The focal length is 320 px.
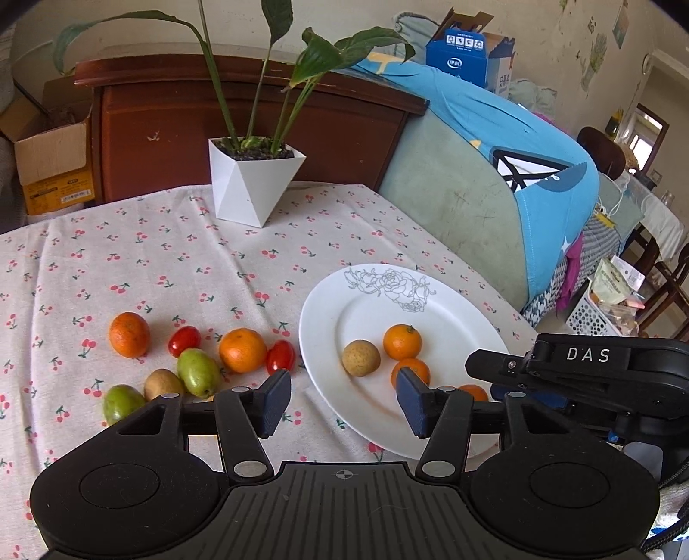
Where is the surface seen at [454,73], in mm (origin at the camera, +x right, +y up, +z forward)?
(218, 450, 507)

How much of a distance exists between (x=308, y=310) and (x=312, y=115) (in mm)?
284

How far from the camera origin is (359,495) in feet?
0.17

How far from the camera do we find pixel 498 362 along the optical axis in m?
0.17

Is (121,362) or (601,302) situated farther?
(601,302)

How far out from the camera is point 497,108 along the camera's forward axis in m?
0.37

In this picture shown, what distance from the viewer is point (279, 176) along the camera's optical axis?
320mm

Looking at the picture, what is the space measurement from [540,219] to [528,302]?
0.14 metres

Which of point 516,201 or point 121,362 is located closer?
point 121,362

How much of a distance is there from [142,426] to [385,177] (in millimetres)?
569

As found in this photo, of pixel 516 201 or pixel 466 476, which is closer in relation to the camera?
pixel 466 476

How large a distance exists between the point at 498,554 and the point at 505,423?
1.95 inches

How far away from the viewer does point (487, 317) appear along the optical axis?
34.9 centimetres

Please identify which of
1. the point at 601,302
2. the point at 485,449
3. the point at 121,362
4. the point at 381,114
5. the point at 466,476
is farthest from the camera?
the point at 601,302

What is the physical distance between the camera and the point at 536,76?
1.03 metres

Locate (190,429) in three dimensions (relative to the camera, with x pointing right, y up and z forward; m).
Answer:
(-0.048, -0.040, 0.084)

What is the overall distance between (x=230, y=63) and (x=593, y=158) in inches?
83.05

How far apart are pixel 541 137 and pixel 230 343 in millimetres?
433

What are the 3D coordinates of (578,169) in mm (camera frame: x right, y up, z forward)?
(295, 163, 305)

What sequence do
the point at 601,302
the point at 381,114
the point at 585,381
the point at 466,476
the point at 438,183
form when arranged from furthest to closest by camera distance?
1. the point at 601,302
2. the point at 438,183
3. the point at 381,114
4. the point at 585,381
5. the point at 466,476

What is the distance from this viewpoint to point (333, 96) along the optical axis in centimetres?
37.0

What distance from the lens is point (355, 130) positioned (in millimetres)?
438

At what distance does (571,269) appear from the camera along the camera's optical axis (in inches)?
22.75
